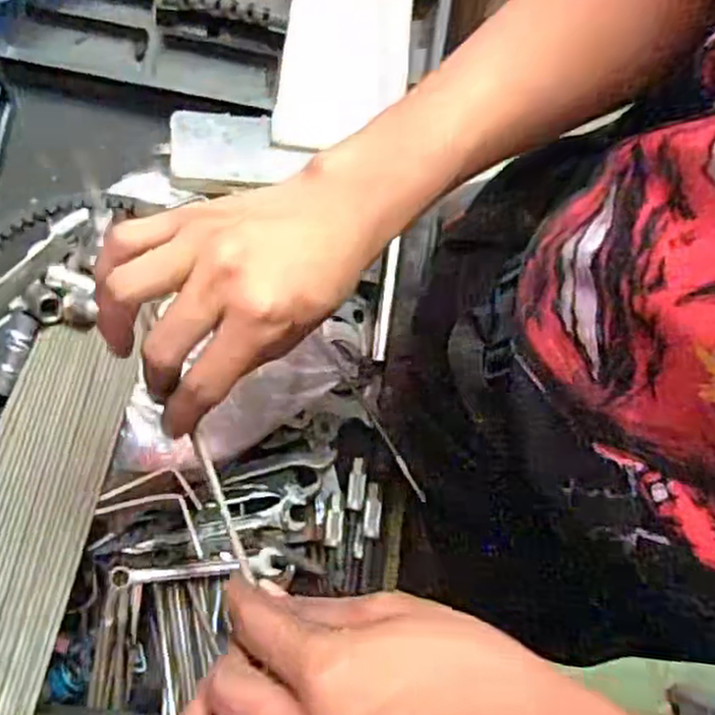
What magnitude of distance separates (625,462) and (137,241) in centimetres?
23.7

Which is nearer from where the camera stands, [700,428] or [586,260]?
[700,428]

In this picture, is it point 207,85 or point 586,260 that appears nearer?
point 586,260

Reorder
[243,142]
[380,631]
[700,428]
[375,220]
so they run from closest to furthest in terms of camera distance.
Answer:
[380,631], [700,428], [375,220], [243,142]

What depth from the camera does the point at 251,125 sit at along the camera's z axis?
604mm

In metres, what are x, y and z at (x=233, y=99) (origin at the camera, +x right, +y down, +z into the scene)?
(-0.110, -0.223, 0.613)

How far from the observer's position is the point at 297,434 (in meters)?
0.568

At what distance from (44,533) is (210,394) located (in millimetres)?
223

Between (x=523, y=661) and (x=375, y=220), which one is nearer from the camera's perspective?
(x=523, y=661)

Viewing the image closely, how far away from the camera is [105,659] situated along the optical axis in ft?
1.781

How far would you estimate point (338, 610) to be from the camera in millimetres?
305

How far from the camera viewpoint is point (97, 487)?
0.484 m

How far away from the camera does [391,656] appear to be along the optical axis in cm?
26.3

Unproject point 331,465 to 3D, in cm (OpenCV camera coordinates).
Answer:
(-2.5, 8.7, 59.0)

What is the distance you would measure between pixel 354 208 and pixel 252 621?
0.642ft

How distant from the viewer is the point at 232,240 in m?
0.317

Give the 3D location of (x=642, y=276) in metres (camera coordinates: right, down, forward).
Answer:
(0.116, -0.034, 0.333)

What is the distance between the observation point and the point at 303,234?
0.342 metres

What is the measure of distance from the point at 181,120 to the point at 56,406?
260 millimetres

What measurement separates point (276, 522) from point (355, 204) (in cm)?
28.8

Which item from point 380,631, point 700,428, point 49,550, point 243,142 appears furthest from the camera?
point 243,142

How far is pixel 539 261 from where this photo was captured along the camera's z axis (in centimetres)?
40.2

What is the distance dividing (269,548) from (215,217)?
300 mm
